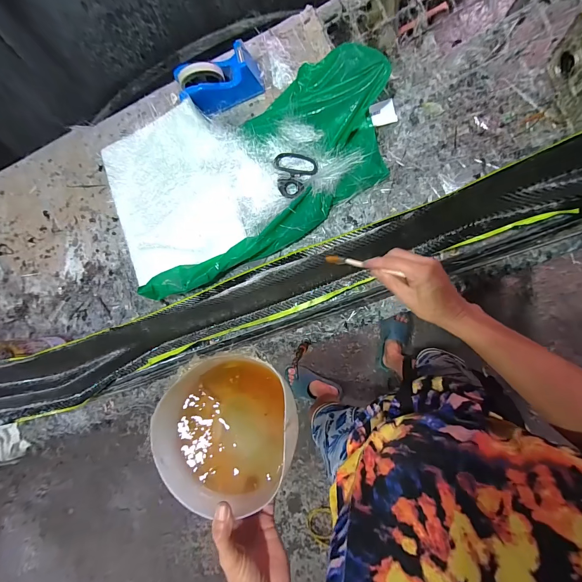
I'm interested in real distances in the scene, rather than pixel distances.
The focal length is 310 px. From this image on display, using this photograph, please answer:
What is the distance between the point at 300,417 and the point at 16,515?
179.6cm

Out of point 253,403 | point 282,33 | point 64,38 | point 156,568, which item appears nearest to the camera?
point 253,403

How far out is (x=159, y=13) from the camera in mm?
1099

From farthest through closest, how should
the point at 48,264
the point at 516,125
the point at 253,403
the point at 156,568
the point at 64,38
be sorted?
the point at 156,568
the point at 64,38
the point at 48,264
the point at 516,125
the point at 253,403

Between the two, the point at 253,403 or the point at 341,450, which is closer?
the point at 253,403

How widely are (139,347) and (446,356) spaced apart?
0.736m

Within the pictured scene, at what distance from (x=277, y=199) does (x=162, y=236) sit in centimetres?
25.6

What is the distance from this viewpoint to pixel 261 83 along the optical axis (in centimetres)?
61.6

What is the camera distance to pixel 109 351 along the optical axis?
620 mm

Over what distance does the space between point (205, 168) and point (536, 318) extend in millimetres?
1348

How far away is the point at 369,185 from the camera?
22.80 inches

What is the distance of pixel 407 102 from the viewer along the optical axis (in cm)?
58.1

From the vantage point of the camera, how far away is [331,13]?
0.614 metres

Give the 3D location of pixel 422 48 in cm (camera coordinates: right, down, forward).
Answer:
(24.6, -45.2, 57.8)

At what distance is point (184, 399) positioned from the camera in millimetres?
412

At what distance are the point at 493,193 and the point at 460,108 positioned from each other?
0.211m

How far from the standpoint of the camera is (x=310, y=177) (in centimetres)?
60.9

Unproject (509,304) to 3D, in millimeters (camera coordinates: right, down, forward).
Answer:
(882, 54, 1256)

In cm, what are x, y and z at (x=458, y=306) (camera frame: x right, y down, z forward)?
(21.8, 2.0, 40.5)

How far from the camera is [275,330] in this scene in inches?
23.38

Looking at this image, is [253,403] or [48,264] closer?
[253,403]

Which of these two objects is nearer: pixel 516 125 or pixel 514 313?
pixel 516 125

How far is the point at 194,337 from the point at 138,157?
0.417 metres
